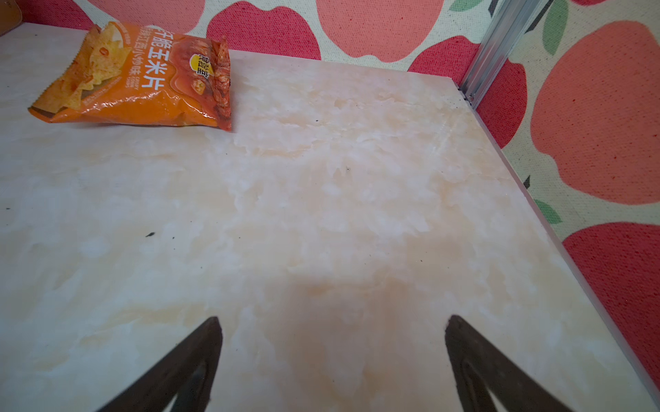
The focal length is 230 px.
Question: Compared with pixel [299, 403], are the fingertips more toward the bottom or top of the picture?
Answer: top

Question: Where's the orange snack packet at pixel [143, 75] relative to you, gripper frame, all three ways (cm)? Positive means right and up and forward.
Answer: -17.4, 8.9, 17.2

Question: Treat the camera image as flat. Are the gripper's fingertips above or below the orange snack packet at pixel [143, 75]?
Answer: below

